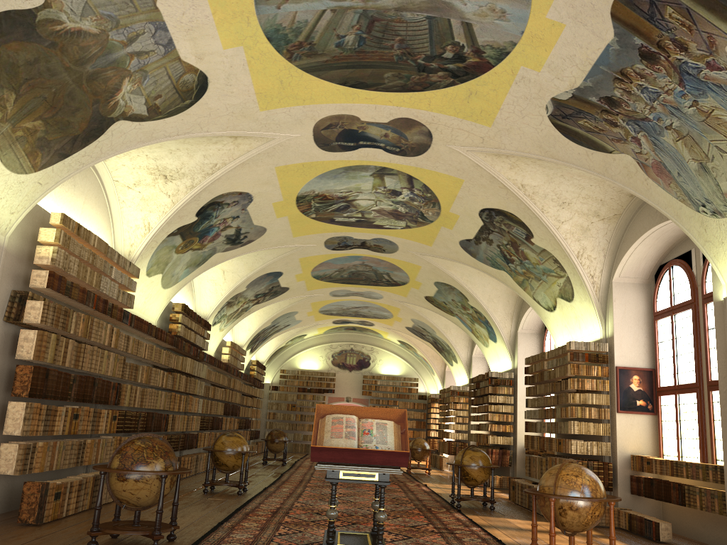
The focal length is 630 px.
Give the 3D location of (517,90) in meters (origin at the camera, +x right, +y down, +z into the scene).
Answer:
(2.49, -3.15, 10.19)

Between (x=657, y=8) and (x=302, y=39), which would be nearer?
(x=657, y=8)

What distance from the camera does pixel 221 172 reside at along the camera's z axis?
13.4 m

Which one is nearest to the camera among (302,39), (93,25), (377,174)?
(93,25)

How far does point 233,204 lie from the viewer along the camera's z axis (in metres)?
15.2

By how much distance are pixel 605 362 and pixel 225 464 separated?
890 cm

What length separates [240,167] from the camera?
531 inches

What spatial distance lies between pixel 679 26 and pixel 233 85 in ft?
21.7

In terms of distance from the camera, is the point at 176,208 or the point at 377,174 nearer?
the point at 176,208

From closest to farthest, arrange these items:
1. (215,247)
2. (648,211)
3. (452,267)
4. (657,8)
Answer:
1. (657,8)
2. (648,211)
3. (215,247)
4. (452,267)

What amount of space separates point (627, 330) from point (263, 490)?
948 centimetres

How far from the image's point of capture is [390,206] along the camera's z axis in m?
16.8

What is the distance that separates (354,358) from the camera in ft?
129

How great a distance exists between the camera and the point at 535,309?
58.7ft

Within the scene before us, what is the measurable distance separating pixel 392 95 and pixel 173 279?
28.1 feet

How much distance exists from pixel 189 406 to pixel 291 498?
20.9 ft

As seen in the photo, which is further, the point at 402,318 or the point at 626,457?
the point at 402,318

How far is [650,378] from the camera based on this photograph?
13.7 meters

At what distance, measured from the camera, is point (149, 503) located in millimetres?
8270

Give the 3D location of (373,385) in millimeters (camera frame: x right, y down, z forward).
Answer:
(624, 6103, 38166)

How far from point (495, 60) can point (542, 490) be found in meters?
6.33

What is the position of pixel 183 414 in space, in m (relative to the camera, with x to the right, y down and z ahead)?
(-6.06, 4.34, 21.18)

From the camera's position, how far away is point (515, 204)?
46.0 feet
